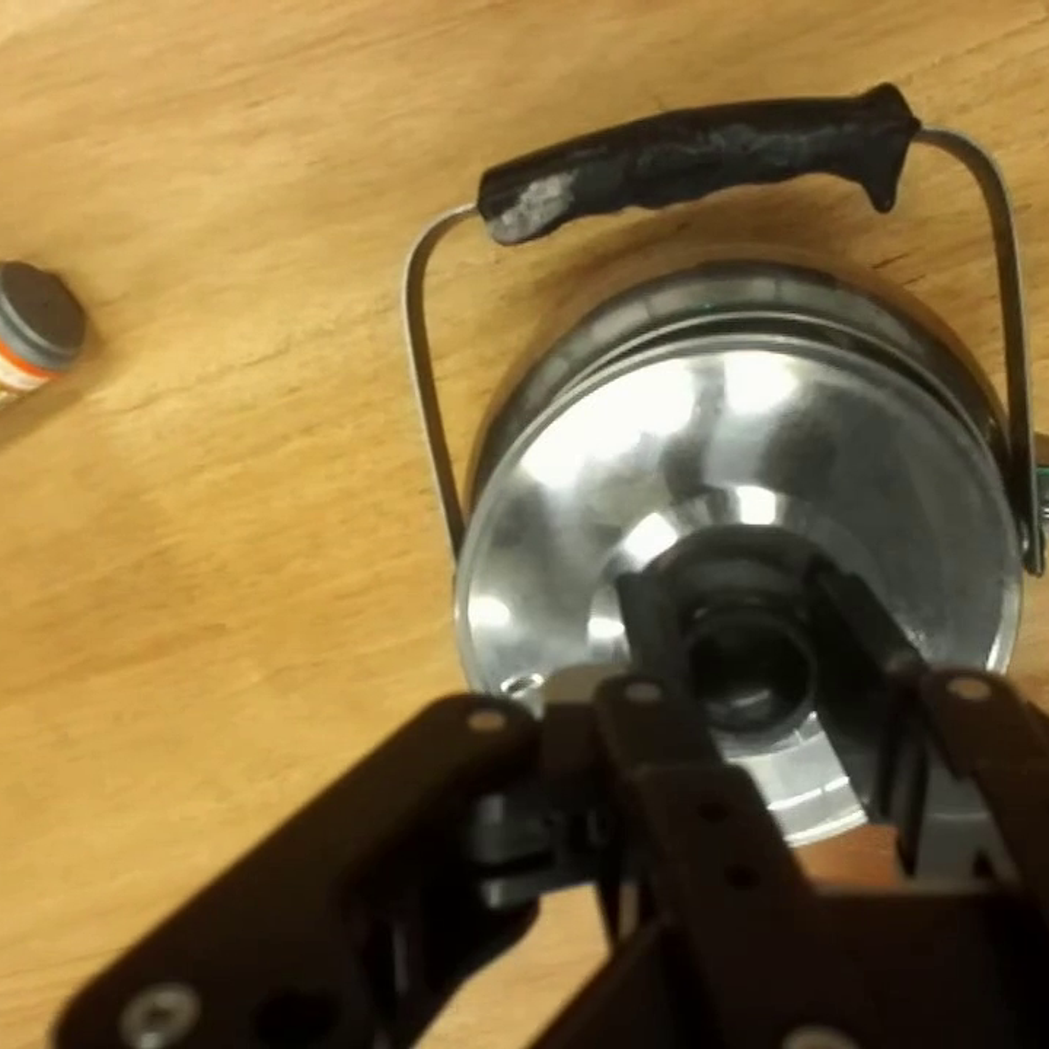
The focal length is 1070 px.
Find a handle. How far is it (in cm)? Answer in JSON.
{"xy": [681, 155], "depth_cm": 18.2}
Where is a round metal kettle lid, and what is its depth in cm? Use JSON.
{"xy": [739, 434], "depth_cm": 17.1}
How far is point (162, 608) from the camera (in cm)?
29.5
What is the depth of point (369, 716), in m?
0.302
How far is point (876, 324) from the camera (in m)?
0.175
